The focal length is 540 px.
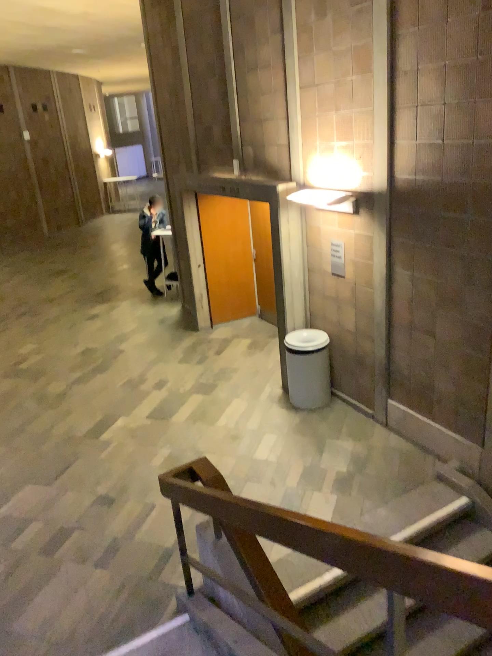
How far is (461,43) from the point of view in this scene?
11.6ft

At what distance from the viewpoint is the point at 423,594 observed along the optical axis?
49.2 inches

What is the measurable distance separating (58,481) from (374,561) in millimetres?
4066

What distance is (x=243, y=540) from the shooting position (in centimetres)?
261

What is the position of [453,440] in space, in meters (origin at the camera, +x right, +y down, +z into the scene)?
(1.71, 0.98, 4.46)

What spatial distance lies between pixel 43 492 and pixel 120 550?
3.73 ft

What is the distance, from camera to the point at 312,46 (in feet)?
15.4

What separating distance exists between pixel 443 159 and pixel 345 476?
2.63m

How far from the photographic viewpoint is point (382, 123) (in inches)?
168

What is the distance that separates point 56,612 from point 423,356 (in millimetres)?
3318

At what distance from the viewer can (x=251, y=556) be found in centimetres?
261

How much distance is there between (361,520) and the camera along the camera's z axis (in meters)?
4.12

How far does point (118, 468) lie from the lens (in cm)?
492

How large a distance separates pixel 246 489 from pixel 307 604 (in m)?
1.34

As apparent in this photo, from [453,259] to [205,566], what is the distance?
2.74 meters

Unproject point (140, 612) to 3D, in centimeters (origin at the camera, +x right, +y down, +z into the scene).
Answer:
(-66, 184, 344)

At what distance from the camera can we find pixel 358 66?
4395 mm

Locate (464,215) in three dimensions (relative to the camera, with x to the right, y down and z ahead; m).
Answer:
(1.55, -0.75, 3.86)
